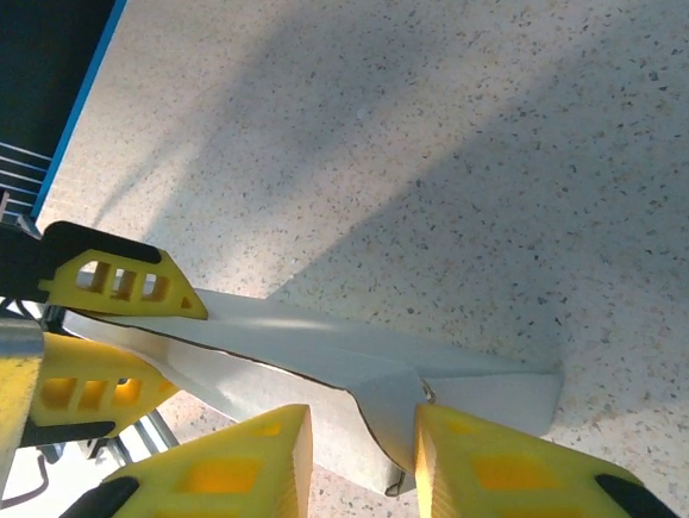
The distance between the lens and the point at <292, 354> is 130 millimeters.
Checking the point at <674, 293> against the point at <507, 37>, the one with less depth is the point at <674, 293>.
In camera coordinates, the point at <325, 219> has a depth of 312 millimeters.
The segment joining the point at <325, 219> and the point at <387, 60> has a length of 113 millimeters.
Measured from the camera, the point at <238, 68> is 407 millimeters away.
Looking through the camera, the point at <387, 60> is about 305 millimeters away.
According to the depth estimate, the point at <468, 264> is 245 millimeters from the camera.
